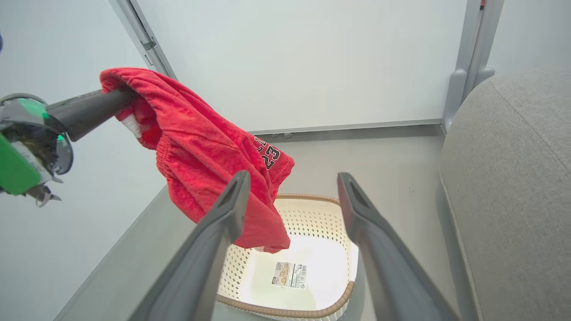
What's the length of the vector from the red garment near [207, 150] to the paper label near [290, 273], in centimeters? 43.7cm
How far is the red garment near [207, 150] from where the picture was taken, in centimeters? 18.2cm
